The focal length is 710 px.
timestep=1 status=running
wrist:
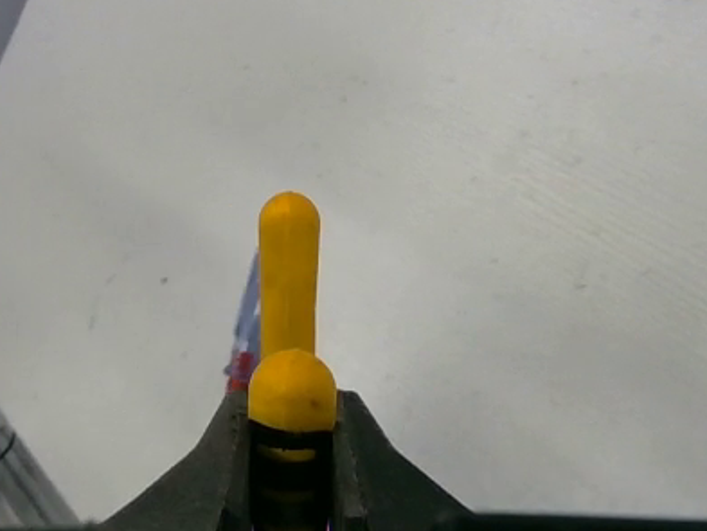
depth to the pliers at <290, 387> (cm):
12.0
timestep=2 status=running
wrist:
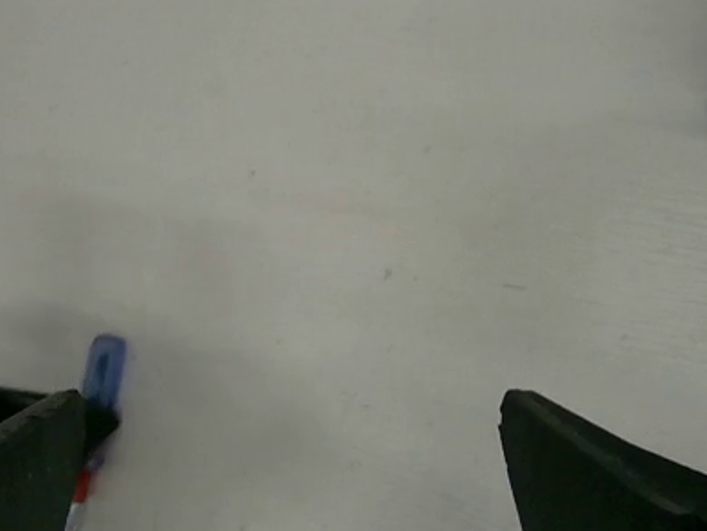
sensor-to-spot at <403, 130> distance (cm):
36.5
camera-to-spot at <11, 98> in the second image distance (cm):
48.9
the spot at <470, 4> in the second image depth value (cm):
36.0
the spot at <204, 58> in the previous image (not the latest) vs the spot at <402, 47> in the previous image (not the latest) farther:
spot at <204, 58> in the previous image (not the latest)
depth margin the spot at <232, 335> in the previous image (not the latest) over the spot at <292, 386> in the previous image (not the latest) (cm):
30.0
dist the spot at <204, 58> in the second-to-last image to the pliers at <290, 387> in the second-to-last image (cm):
39.9
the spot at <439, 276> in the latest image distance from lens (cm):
34.8
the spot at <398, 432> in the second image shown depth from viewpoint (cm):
34.5
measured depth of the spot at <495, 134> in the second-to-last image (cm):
35.8
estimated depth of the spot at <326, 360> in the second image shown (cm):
36.5
